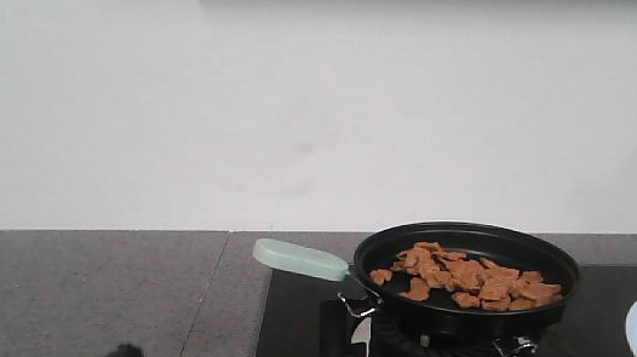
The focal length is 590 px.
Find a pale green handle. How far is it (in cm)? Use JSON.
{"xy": [283, 255], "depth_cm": 37.3}
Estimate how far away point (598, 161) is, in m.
0.69
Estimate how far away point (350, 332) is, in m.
0.45
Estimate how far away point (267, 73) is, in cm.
63.6
